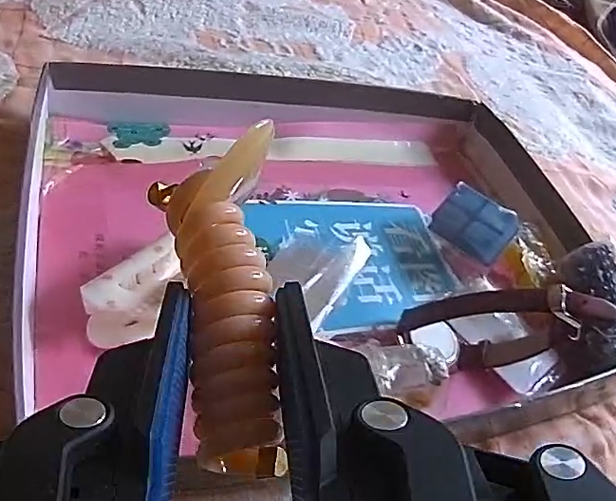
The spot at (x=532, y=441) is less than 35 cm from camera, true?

yes

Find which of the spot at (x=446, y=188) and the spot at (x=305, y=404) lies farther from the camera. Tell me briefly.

The spot at (x=446, y=188), by depth.

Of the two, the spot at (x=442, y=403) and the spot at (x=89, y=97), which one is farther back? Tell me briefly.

The spot at (x=89, y=97) is further away.

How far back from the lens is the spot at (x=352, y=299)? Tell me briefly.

About 28.4 cm from the camera.

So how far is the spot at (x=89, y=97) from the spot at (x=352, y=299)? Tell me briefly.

Looks like 18.5 cm.

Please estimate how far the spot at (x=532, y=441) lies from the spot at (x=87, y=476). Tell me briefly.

Somewhere around 24.8 cm.

